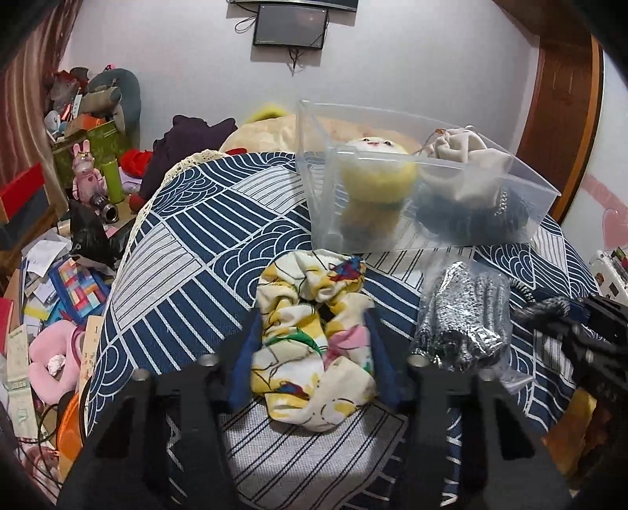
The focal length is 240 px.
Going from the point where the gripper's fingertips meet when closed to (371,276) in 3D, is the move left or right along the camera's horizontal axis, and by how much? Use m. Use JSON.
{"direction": "right", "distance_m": 0.036}

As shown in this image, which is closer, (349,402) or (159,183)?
(349,402)

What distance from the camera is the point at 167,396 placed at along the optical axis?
5.9cm

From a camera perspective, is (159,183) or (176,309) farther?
(159,183)

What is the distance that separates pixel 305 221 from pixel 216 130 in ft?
2.107

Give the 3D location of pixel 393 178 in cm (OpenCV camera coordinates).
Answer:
(4.1, -4.0, 11.8)

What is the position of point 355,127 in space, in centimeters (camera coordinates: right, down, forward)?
(4.6, -14.1, 24.0)

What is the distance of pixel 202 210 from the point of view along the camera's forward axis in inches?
7.60

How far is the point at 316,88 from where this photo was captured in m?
1.223

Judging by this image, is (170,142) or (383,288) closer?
(383,288)

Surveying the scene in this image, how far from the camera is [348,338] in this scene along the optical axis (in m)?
0.097

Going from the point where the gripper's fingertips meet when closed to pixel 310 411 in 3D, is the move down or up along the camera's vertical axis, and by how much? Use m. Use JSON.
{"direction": "down", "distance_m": 0.026}

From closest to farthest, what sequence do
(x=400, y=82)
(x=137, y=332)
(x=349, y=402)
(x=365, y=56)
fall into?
1. (x=349, y=402)
2. (x=137, y=332)
3. (x=365, y=56)
4. (x=400, y=82)

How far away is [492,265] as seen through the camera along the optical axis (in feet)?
0.533

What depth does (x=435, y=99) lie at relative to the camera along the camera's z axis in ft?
4.254

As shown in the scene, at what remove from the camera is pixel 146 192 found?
20.29 inches

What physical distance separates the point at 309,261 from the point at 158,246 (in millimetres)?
121

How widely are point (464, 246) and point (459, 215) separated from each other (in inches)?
1.62

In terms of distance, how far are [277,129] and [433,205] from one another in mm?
640

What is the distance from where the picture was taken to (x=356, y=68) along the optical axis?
1148mm

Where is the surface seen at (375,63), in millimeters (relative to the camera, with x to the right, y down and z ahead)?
(382, -1196, 1126)

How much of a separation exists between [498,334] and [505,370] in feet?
0.079

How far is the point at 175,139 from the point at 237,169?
0.479m

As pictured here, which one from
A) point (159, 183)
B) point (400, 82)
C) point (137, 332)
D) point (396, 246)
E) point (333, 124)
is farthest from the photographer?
point (400, 82)

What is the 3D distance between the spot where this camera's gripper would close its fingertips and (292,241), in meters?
0.061

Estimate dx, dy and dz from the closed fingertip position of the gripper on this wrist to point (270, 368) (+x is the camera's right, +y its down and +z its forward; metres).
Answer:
(-0.018, 0.012, -0.041)

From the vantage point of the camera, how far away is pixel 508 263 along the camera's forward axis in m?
0.165
